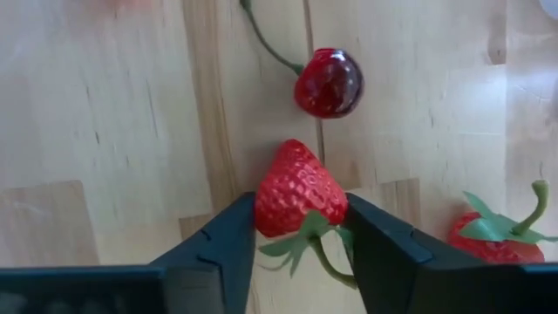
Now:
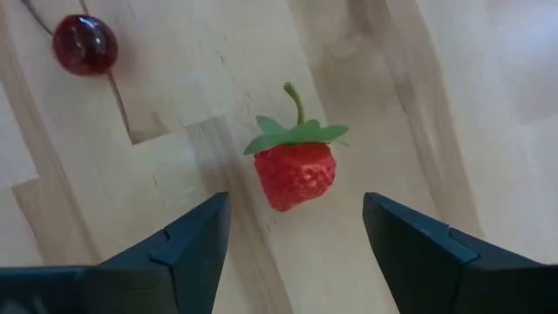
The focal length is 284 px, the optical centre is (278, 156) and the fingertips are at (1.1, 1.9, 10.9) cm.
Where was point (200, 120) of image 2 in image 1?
[395, 180]
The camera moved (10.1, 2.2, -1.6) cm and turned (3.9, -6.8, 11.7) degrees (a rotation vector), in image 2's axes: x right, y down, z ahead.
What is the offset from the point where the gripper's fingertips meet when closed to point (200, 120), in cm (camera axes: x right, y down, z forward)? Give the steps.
Same point in image 1: (395, 180)
Lens distortion: small
Without the rotation = (395, 180) rotated by (-3.9, 6.8, -11.7) degrees = (442, 172)
Shift in x = 442 - 200 = 242 px
Pixels from centre = 442 - 278 = 164 px
Depth = (focal length × move right - pixels from centre × move ahead) / shift = (284 × 10.1 - 164 × (-1.6)) / 242 = (2868.4 - (-262.4)) / 242 = 3130.8 / 242 = 12.9 cm
Right of the camera = (x - centre x) × depth / focal length = (200 - 278) × 12.9 / 284 = -3.5 cm
Down from the camera = (y - centre y) × depth / focal length = (120 - 156) × 12.9 / 284 = -1.6 cm
From the fingertips = (right, down, depth) - fingertips = (-3.5, -1.6, 12.9) - (1.1, 1.9, 10.9) = (-4.6, -3.5, 2.0) cm
Between the fingers? no
